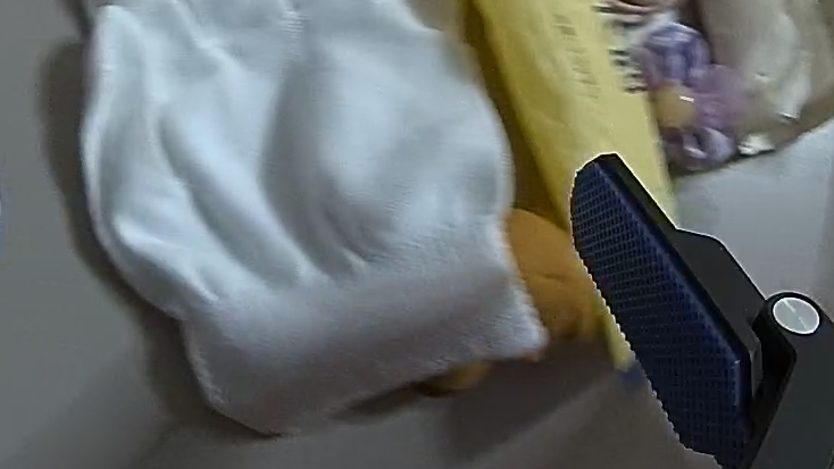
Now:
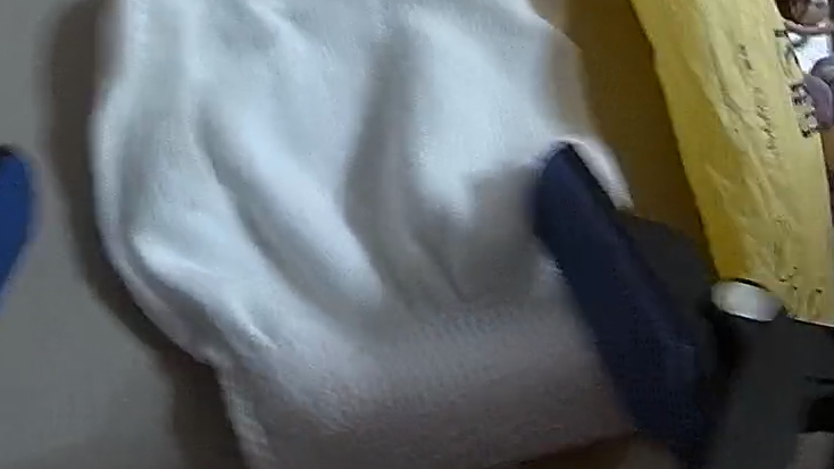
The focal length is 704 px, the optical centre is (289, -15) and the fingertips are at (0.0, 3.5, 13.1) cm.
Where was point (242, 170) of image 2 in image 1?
[194, 167]
